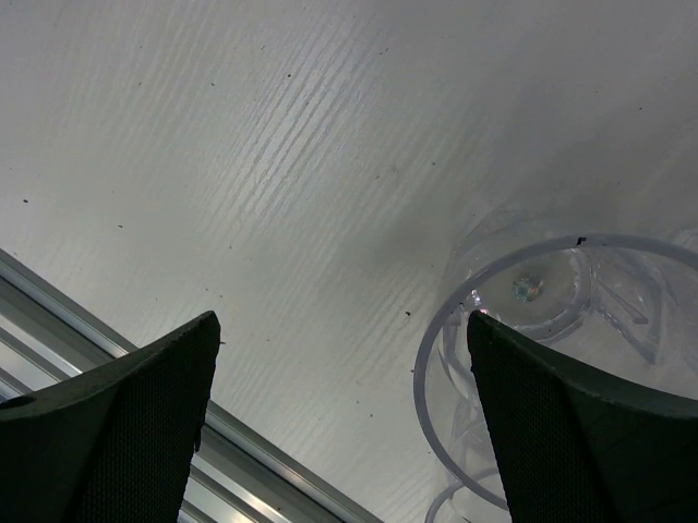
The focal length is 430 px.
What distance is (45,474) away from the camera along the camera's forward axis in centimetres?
6.4

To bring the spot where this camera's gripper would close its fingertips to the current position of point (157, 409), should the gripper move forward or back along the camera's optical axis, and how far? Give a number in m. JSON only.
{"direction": "back", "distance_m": 0.049}

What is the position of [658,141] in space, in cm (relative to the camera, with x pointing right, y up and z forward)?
(11.8, 4.6, 16.0)

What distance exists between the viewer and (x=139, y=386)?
9.2 centimetres

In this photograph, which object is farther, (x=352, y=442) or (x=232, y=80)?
(x=352, y=442)

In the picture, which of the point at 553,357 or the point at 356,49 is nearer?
the point at 553,357

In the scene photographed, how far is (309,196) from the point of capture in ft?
0.643

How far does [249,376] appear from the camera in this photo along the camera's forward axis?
0.234 metres

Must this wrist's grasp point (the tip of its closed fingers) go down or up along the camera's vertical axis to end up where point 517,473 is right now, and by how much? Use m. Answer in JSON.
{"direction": "down", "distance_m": 0.032}

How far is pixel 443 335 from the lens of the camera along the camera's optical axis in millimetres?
202

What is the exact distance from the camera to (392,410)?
0.725ft

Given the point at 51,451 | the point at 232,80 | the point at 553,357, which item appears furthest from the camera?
the point at 232,80

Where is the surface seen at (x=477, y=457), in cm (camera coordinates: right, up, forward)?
(6.6, -9.9, 21.6)

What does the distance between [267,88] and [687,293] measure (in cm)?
19.6

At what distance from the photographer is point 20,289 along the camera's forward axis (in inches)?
10.13

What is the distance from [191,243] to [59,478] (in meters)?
0.160

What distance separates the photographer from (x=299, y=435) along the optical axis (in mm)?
239

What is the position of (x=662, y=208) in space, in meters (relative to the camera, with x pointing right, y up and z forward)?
(0.124, 0.021, 0.166)

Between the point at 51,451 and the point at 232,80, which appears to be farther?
the point at 232,80

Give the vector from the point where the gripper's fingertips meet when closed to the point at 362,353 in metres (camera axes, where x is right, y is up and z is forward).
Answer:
(0.010, -0.025, 0.066)

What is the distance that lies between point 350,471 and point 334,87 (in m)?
0.201

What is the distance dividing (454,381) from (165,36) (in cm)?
20.9

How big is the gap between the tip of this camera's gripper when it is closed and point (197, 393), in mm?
51

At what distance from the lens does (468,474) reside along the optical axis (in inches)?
8.66

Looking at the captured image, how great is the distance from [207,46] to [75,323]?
0.182m

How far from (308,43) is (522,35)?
85 mm

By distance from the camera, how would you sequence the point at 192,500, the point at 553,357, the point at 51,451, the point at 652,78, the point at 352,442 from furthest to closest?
the point at 192,500 > the point at 352,442 > the point at 652,78 > the point at 553,357 > the point at 51,451
